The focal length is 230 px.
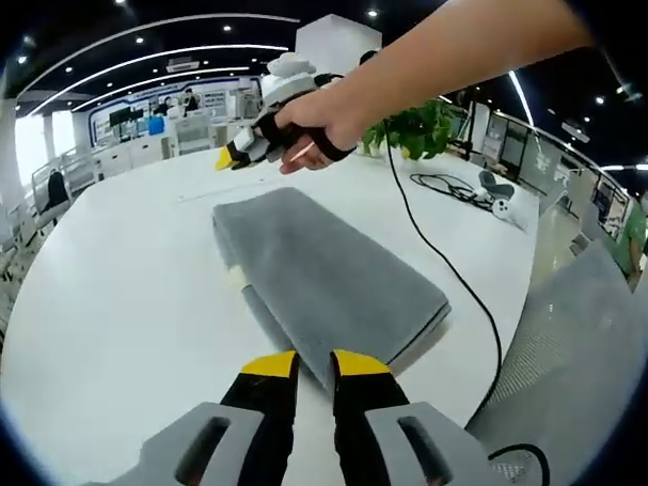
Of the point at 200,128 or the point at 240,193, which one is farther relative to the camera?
the point at 200,128

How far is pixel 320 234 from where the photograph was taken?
1.012 ft

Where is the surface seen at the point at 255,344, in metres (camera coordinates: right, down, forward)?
(-0.063, 0.093, 0.187)

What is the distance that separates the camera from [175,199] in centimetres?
43.7

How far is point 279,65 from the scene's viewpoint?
0.215 meters

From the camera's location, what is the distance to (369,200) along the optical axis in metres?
0.487

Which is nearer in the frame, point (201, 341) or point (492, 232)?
point (201, 341)

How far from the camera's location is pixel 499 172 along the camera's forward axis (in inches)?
190.11

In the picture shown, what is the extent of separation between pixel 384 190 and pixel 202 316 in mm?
493

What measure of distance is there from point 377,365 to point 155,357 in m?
0.204

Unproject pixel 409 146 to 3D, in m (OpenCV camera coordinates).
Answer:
(0.283, -0.321, 0.667)

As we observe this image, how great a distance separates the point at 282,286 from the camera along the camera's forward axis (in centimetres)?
22.6

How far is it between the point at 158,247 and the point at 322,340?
0.292 metres

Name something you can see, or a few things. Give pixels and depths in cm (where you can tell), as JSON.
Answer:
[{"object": "folded grey towel", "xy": [331, 272], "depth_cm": 24.6}, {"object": "cable", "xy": [442, 256]}, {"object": "white table", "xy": [106, 299]}]

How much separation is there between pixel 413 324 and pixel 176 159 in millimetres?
1027

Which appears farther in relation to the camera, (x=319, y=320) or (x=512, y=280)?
(x=512, y=280)

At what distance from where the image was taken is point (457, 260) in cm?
32.7

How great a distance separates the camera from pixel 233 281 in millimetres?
250
